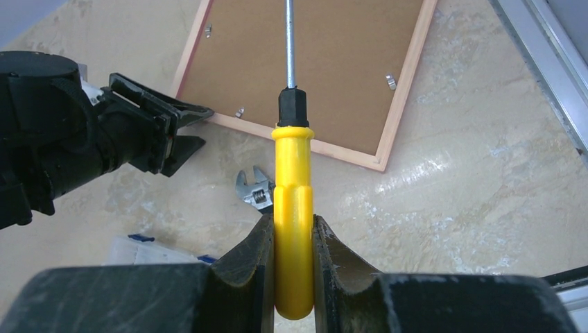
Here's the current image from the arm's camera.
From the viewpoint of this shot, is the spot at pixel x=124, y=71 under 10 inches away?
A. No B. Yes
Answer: A
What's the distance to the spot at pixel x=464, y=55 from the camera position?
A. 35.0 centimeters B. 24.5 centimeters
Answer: A
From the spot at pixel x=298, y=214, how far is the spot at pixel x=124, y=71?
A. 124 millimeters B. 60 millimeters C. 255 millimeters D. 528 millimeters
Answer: D
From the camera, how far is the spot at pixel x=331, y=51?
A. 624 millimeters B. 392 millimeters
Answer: B
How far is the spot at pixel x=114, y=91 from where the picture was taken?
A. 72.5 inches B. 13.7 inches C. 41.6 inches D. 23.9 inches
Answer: B
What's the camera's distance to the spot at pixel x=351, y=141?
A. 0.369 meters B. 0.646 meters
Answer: A
